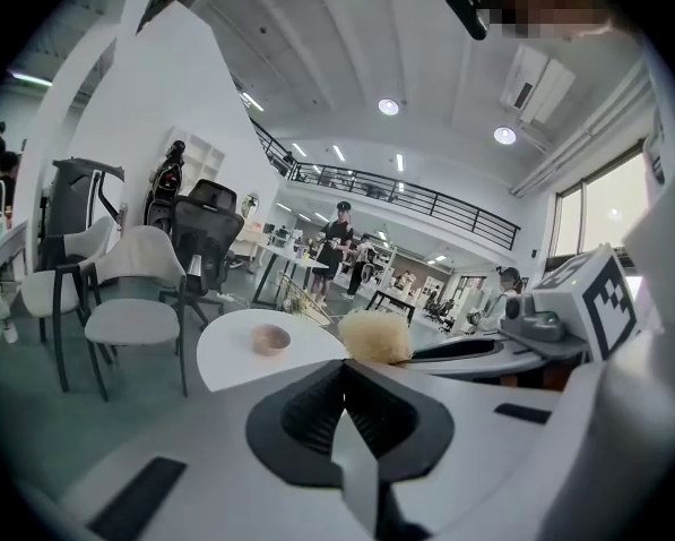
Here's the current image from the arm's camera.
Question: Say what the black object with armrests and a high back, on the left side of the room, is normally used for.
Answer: Sitting at a desk

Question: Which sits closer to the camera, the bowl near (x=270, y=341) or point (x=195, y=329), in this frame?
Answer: The bowl near (x=270, y=341).

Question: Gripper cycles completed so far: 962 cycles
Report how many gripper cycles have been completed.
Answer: The gripper has completed 962 cycles so far.

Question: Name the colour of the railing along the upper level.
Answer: Black

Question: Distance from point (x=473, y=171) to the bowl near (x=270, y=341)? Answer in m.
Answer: 5.27 meters.

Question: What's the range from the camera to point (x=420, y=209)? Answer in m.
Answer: 4.62 meters.

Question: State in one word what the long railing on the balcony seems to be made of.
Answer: Metal

